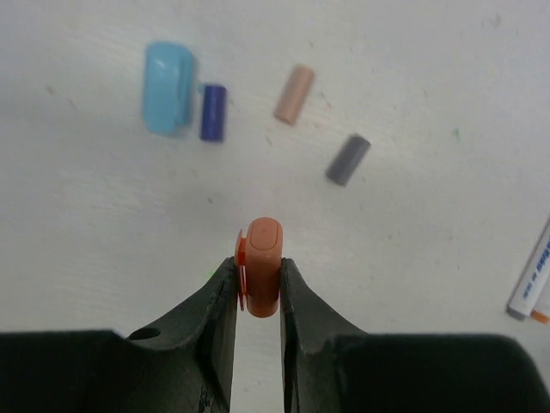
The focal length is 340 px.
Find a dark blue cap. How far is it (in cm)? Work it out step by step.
Position in the image: (212, 126)
Opposite edges: (211, 140), (216, 84)
Apparent span = sqrt((216 - 211)**2 + (140 - 84)**2) = 56 px
Physical span ~ 2.9 cm
Distance from the camera = focal length * physical span / apparent span = 340 * 2.9 / 56 = 17.6 cm
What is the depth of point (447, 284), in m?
0.236
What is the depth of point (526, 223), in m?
0.233
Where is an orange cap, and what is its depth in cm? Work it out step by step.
Position in the image: (259, 251)
Opposite edges: (254, 315), (260, 218)
Apparent span = sqrt((260 - 254)**2 + (315 - 218)**2) = 97 px
Physical span ~ 4.0 cm
Distance from the camera = focal length * physical span / apparent span = 340 * 4.0 / 97 = 14.0 cm
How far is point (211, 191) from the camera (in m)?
0.200
